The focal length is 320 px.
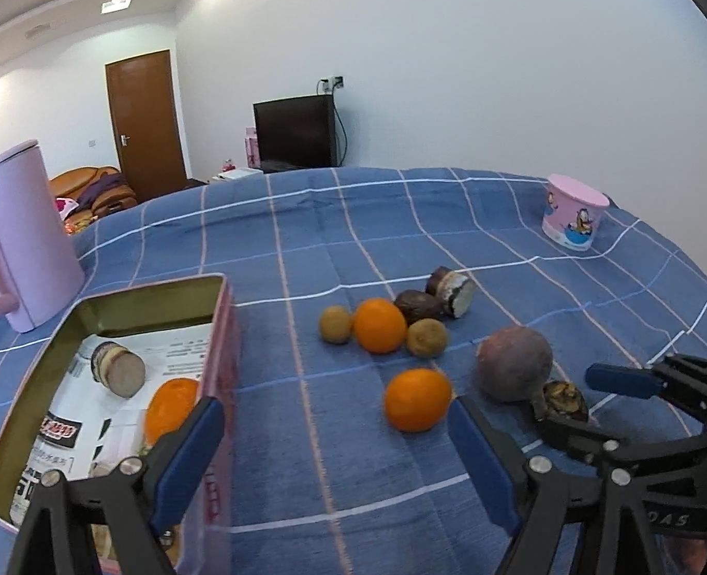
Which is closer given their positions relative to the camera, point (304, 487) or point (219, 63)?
point (304, 487)

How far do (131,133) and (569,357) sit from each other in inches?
174.69

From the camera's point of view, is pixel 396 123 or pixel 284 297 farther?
pixel 396 123

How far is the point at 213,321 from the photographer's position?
0.171m

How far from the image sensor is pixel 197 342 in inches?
8.64

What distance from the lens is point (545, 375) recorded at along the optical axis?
15.5 cm

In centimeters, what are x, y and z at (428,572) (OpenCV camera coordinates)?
(3.6, 12.3, 9.4)

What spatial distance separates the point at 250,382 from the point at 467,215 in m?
0.359

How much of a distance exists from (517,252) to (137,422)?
41.0 cm

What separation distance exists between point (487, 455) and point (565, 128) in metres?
1.183

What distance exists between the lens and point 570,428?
0.399 feet

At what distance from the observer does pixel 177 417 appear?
0.123 m

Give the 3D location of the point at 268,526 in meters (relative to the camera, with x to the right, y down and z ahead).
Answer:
(-0.039, 0.111, 0.114)

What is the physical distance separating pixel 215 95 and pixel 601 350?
10.985ft

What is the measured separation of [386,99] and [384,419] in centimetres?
151.0

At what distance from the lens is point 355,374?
198 mm

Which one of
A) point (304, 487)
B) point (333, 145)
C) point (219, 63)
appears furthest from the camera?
point (219, 63)

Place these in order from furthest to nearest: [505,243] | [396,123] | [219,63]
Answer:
[219,63] > [396,123] > [505,243]

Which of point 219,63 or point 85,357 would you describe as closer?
point 85,357

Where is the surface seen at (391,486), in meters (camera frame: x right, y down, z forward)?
(0.020, 0.097, 0.134)

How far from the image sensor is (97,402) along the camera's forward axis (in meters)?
0.161

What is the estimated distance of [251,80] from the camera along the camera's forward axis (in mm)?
1988

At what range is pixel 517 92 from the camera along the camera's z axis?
2.886 feet
